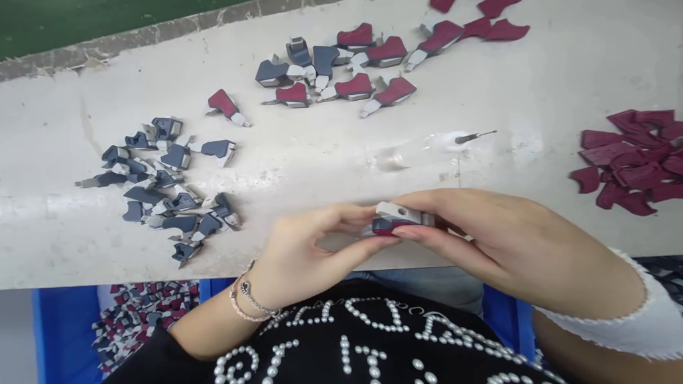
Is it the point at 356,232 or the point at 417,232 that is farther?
the point at 356,232

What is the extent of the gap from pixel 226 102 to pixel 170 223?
0.663ft

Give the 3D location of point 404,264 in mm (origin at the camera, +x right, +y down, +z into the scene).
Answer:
(73, 116, 271)

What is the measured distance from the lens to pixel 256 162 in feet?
0.792

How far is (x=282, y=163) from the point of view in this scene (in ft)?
0.799

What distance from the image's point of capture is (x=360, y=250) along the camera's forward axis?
0.163 meters

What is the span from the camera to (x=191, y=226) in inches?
8.89

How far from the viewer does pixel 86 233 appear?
232 mm

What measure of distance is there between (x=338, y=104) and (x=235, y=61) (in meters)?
0.142

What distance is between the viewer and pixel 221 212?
224 millimetres

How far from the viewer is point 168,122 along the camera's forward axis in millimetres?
213

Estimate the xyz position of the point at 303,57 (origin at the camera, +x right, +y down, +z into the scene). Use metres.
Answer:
(-0.041, -0.189, 0.217)

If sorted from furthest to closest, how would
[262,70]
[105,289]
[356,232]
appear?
[105,289]
[262,70]
[356,232]

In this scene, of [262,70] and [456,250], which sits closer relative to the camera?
[456,250]

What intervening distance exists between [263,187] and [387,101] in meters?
0.184

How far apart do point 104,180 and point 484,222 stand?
36.8cm

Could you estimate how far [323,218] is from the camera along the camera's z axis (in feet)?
0.484

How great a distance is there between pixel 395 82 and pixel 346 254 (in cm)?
22.6

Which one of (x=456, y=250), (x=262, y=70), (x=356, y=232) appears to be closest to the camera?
(x=456, y=250)

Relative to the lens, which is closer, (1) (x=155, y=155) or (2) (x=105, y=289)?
(1) (x=155, y=155)

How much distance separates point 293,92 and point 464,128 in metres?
0.192

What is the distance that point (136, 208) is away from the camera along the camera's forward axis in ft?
0.720

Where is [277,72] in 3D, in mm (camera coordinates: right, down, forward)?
(-68, -169, 213)
